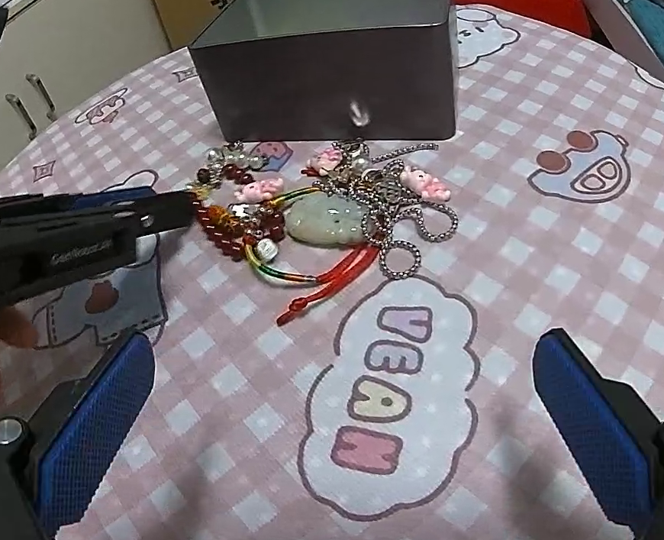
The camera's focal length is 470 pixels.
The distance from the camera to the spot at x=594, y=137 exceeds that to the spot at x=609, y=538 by 0.11 m.
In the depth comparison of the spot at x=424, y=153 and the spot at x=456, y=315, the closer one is the spot at x=456, y=315.
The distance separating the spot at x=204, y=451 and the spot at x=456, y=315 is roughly 0.11 m.
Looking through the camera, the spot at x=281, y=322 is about 0.19 m away.
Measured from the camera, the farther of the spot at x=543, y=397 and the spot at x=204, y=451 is the spot at x=204, y=451.
